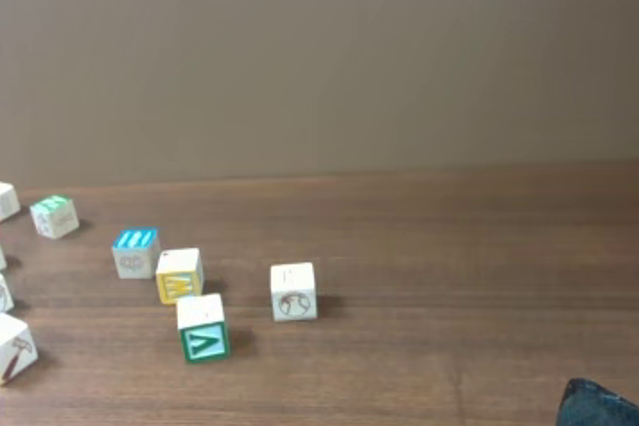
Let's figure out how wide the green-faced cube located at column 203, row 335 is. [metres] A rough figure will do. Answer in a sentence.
The green-faced cube located at column 203, row 335 is approximately 0.03m in width.
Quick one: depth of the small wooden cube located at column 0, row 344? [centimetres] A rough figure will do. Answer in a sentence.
The small wooden cube located at column 0, row 344 is at a depth of 37cm.
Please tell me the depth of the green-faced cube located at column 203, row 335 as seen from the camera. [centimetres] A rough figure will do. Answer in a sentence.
The estimated depth of the green-faced cube located at column 203, row 335 from the camera is 37cm.
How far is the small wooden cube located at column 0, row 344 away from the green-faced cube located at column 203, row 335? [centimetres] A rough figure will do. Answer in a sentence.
The segment joining the small wooden cube located at column 0, row 344 and the green-faced cube located at column 203, row 335 has a length of 13cm.
